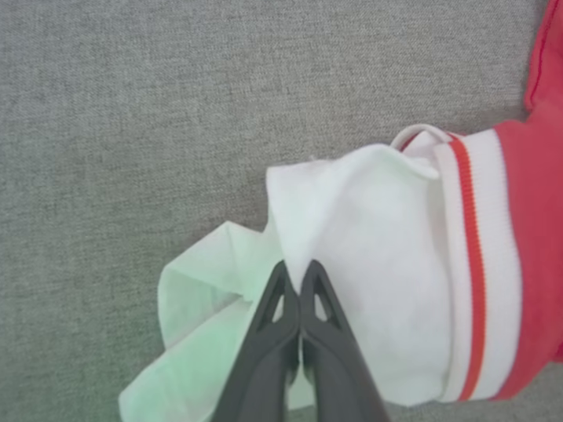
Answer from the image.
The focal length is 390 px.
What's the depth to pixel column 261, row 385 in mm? Roughly 64 mm from the viewpoint.
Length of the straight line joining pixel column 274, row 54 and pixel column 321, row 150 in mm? They're about 42 mm apart.
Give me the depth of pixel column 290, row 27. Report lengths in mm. It's roughly 148 mm from the lens.
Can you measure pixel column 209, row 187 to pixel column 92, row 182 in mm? approx 38 mm
